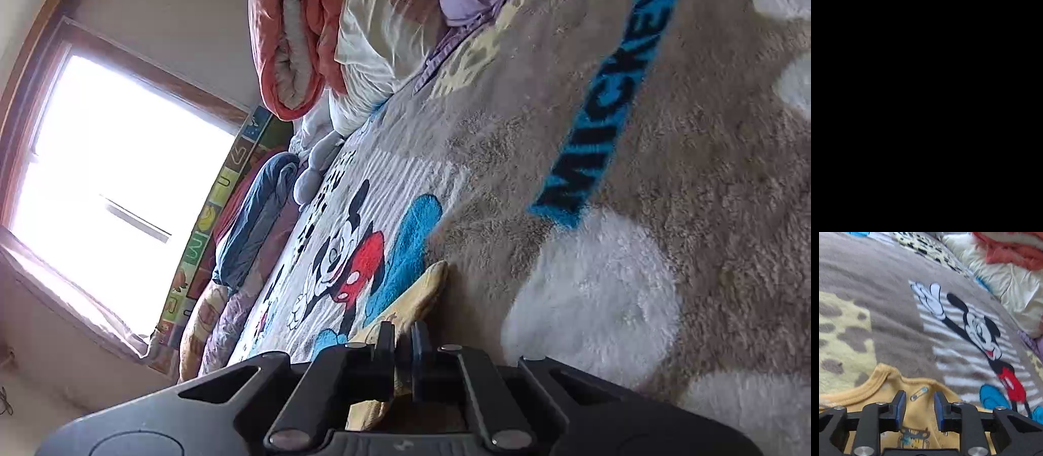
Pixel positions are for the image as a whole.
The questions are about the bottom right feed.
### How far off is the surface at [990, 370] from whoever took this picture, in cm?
roughly 30.8 centimetres

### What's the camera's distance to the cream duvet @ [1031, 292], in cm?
roughly 60.1 centimetres

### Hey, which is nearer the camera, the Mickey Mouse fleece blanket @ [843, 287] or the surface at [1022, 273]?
the Mickey Mouse fleece blanket @ [843, 287]

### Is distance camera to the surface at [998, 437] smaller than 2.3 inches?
no

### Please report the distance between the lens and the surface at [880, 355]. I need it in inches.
roughly 7.6 inches

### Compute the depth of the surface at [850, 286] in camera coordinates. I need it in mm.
roughly 231 millimetres

